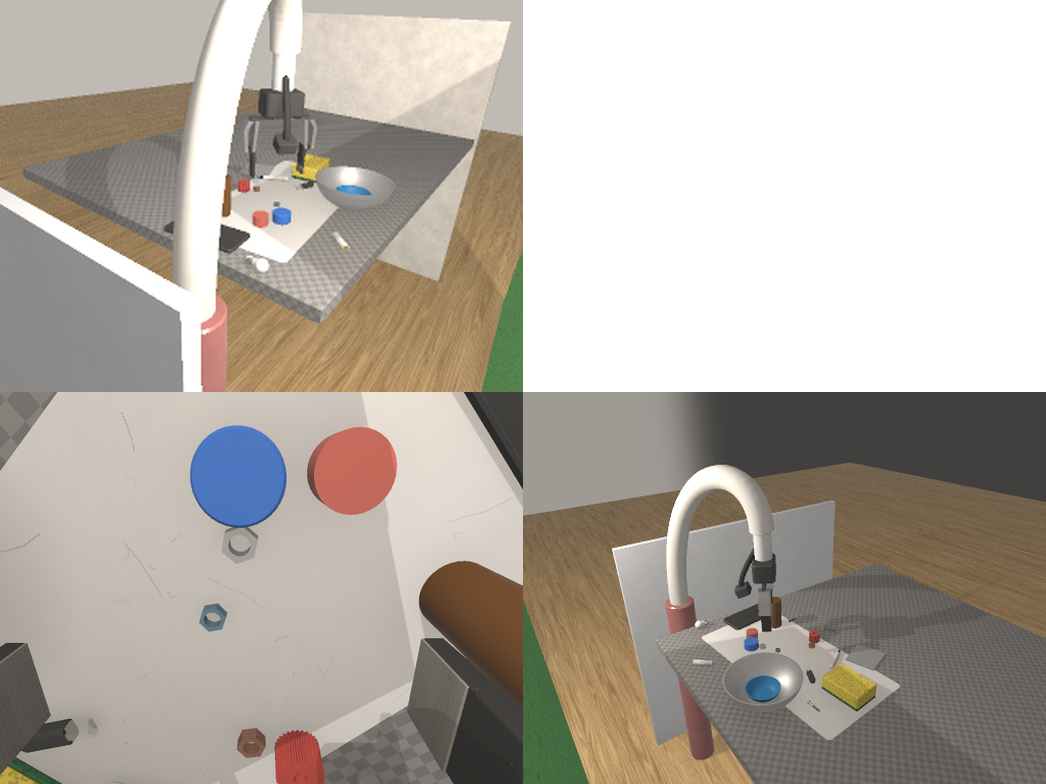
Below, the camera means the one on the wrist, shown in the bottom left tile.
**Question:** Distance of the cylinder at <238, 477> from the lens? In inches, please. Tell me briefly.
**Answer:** Somewhere near 5 inches.

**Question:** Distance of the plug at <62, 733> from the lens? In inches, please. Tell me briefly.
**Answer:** Somewhere near 8 inches.

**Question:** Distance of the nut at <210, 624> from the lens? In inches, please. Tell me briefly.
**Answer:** Somewhere near 7 inches.

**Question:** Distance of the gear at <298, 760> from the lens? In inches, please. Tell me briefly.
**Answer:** Somewhere near 7 inches.

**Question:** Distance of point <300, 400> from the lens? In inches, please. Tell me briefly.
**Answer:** Somewhere near 5 inches.

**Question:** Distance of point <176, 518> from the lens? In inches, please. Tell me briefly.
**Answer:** Somewhere near 6 inches.

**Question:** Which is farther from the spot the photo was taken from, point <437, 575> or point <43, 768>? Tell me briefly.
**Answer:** Looks like point <43, 768>.

